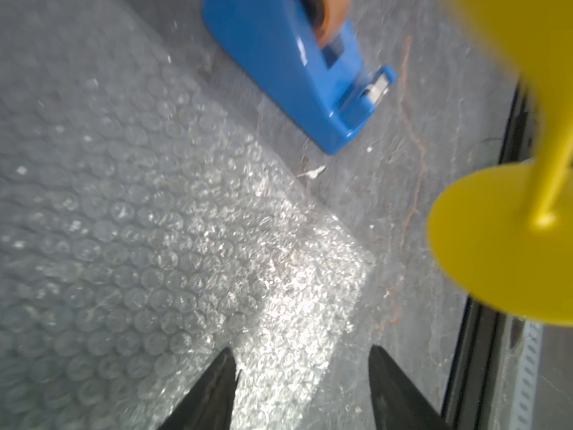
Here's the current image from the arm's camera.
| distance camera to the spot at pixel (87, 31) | 5.0 inches |
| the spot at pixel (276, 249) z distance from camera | 6.0 inches |
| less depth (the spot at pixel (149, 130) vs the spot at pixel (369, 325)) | the spot at pixel (149, 130) |
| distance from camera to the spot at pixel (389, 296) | 7.2 inches |
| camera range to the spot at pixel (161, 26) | 5.5 inches |
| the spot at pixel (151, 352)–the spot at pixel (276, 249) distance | 3.1 inches |
